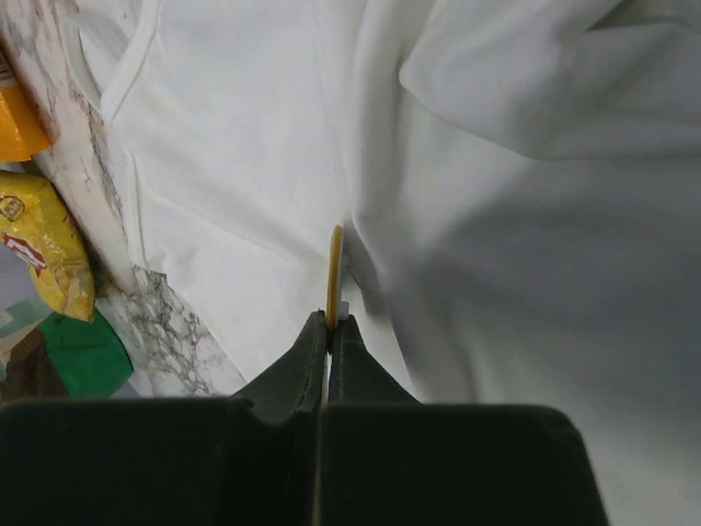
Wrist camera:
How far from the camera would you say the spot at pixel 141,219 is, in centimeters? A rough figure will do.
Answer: 28 cm or so.
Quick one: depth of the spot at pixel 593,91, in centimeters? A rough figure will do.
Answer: 9 cm or so.
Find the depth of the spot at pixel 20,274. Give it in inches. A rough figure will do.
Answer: It's 27 in away.
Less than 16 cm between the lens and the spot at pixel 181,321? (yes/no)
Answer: No.
